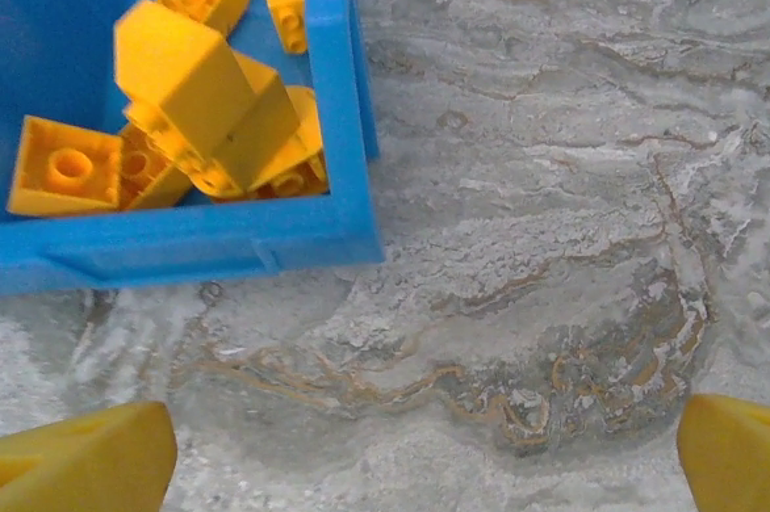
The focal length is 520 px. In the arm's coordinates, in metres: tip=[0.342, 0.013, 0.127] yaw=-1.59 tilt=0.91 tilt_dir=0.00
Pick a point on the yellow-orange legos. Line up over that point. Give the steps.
Yellow-orange legos: pixel (197, 92)
Going straight down, the gripper lands at: (438, 456)
Error right in the picture ≈ -0.067 m
Error up in the picture ≈ 0.096 m
Picture right, in the arm's axes = (cos(yaw), sin(yaw)) = (cos(-1.59), sin(-1.59)) = (-0.019, -1.000)
Picture up, in the arm's axes = (-sin(yaw), cos(yaw)) = (1.000, -0.019)
Move = error right × picture right + error up × picture up = -0.067 × (-0.019, -1.000) + 0.096 × (1.000, -0.019) = (0.097, 0.065) m
Target = tip + move = (0.342, 0.013) + (0.097, 0.065) = (0.439, 0.078) m
Length of the move = √(0.097² + 0.065²) = 0.117 m
Lined up to begin with (within 0.02 m)? 0.117 ≥ 0.02, so no
